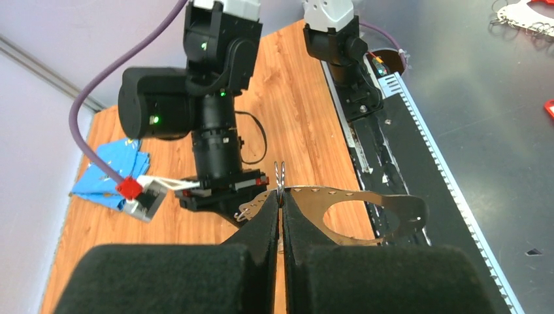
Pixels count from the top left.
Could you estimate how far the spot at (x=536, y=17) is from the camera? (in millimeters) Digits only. 470
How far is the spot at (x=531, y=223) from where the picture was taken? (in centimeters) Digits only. 35.3
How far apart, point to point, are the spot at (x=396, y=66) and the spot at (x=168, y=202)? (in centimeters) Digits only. 53.9
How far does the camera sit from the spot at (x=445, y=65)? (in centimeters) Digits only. 50.1
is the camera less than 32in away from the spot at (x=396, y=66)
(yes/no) Yes
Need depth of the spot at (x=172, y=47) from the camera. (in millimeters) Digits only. 787
